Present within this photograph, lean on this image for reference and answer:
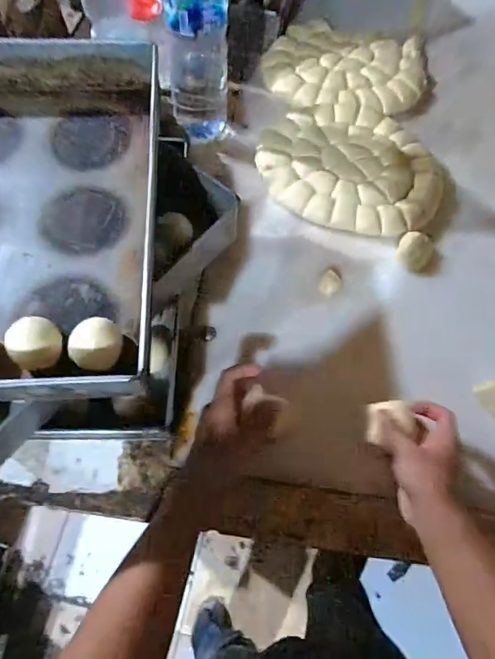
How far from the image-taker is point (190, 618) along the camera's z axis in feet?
4.07

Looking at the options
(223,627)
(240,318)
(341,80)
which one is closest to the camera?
(240,318)

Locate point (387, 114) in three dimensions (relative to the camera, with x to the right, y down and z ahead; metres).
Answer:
(0.232, -0.357, 0.750)

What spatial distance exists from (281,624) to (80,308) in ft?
3.87

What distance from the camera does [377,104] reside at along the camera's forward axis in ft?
2.48

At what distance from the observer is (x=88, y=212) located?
48.8cm

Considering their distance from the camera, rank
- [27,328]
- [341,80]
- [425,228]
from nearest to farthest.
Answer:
[27,328] < [425,228] < [341,80]

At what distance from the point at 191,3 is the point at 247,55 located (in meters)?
0.28

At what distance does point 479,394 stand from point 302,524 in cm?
27.7

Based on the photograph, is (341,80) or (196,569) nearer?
(341,80)

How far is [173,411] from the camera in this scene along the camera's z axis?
0.54 meters

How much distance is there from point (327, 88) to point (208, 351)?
1.665 ft

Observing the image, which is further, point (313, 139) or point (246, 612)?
point (246, 612)

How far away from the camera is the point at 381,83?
0.77 m

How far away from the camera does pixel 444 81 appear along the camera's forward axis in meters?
0.82

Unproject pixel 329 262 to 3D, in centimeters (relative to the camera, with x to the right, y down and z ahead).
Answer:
(11.7, -9.6, 64.2)

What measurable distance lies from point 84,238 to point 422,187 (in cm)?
49.2

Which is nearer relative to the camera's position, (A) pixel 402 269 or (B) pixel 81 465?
(B) pixel 81 465

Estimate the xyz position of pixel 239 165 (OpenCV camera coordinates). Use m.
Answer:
(-0.013, -0.256, 0.700)

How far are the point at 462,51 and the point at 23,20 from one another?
4.447 ft

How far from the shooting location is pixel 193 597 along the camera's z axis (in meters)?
1.28

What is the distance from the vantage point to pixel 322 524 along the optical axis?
0.53 m

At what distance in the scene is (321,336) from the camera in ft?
1.96
